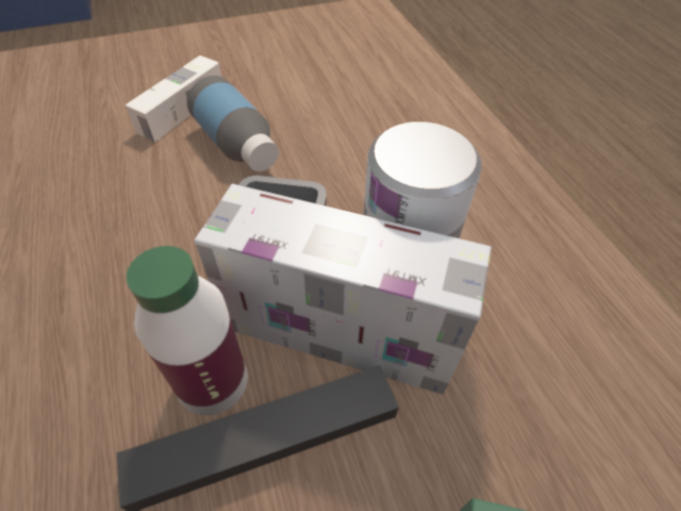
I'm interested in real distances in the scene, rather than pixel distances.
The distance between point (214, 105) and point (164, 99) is 63 millimeters.
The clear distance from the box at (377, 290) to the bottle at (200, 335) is 14 millimeters.
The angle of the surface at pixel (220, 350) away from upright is 0 deg.
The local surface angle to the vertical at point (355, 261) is 90 deg.
